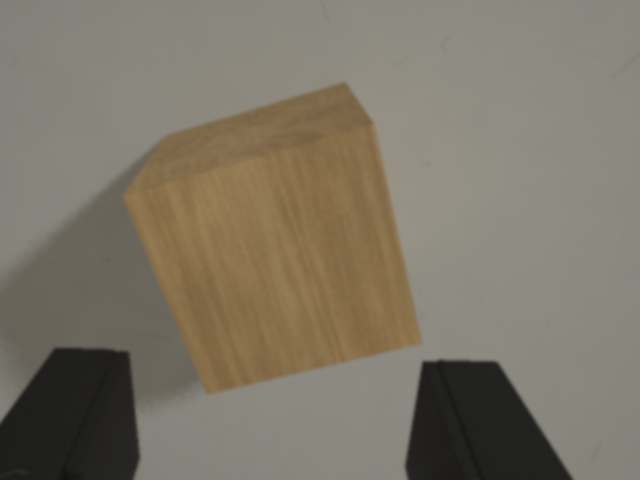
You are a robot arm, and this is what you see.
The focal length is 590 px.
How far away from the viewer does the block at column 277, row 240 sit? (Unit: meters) about 0.101 m
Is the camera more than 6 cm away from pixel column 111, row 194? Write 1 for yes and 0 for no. 1
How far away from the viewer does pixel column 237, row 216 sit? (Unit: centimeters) about 9.9 cm
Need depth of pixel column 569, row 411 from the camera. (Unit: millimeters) about 175 mm
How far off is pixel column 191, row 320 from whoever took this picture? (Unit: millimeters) about 106 mm
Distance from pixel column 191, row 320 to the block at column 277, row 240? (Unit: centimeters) about 2.2 cm
